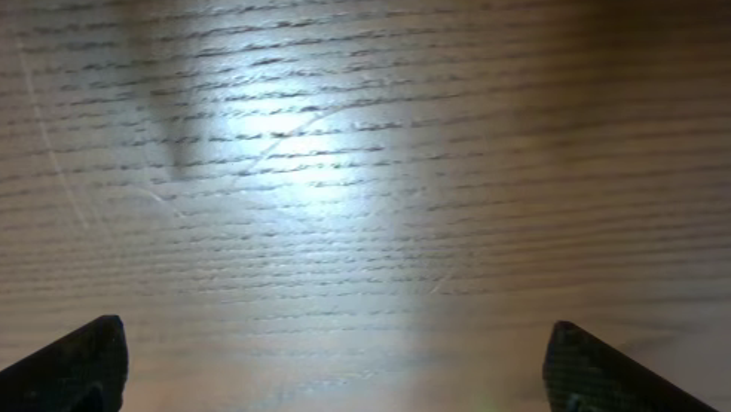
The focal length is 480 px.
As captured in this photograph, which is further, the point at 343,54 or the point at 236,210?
the point at 236,210

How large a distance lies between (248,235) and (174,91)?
0.044 metres

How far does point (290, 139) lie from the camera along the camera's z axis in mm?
107

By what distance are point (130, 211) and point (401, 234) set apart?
7.0 cm

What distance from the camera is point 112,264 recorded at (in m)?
0.129

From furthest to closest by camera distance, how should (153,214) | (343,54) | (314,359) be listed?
1. (314,359)
2. (153,214)
3. (343,54)

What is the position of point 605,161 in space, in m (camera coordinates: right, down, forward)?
(0.058, -0.011, 0.120)

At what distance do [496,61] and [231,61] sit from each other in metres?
0.054

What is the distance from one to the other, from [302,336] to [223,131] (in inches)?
3.23

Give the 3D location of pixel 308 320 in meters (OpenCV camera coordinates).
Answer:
(-0.018, 0.036, 0.154)

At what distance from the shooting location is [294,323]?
6.08 inches

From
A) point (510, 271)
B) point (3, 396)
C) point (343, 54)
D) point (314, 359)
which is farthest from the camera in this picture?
point (314, 359)

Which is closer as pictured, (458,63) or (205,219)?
(458,63)

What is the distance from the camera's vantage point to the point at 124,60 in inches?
3.58

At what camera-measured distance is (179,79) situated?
9.5cm

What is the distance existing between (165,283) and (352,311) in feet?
0.186

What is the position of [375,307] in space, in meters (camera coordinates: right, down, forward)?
(0.003, 0.031, 0.152)

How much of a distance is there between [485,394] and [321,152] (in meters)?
0.135

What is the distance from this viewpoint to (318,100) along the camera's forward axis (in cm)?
10.1

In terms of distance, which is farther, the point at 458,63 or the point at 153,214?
the point at 153,214

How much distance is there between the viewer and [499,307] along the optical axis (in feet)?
0.516

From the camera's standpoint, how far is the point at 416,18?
0.091 metres

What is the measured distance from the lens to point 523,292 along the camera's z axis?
0.153 metres
